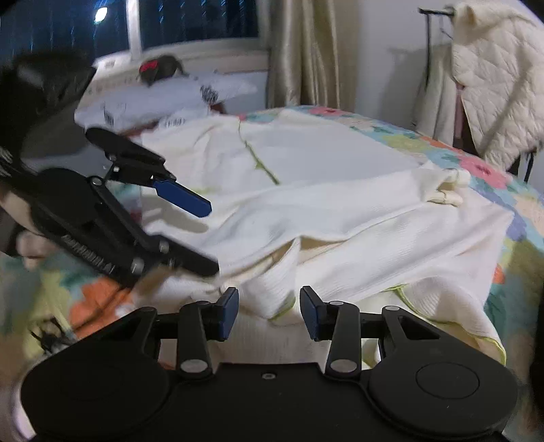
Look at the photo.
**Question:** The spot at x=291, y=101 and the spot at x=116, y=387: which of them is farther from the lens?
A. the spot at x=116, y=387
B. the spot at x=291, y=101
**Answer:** B. the spot at x=291, y=101

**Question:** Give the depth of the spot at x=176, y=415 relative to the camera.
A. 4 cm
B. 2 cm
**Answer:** A. 4 cm

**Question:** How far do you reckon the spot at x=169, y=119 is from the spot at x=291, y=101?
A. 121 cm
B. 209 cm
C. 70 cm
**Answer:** C. 70 cm

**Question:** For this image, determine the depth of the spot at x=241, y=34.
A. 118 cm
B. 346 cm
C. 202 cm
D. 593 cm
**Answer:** A. 118 cm

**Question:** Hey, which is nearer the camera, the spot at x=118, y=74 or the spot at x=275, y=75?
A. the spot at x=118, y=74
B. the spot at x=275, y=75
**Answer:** A. the spot at x=118, y=74

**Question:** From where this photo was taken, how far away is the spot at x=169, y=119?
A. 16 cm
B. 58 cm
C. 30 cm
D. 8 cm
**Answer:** B. 58 cm

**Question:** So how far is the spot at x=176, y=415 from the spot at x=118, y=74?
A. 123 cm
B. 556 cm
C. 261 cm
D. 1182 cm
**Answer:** A. 123 cm

